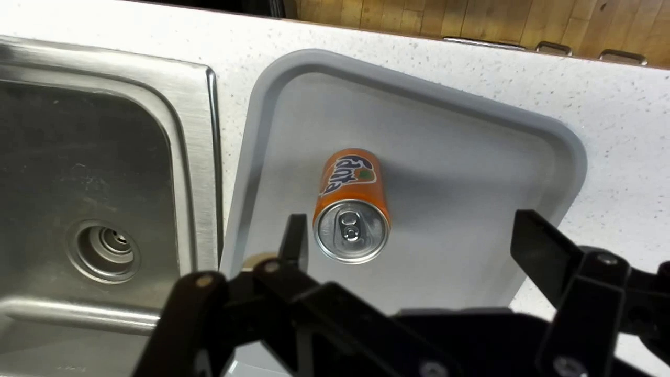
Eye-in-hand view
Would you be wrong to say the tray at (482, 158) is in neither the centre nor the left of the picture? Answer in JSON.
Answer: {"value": "no"}
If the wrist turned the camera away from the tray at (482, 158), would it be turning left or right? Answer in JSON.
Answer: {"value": "left"}
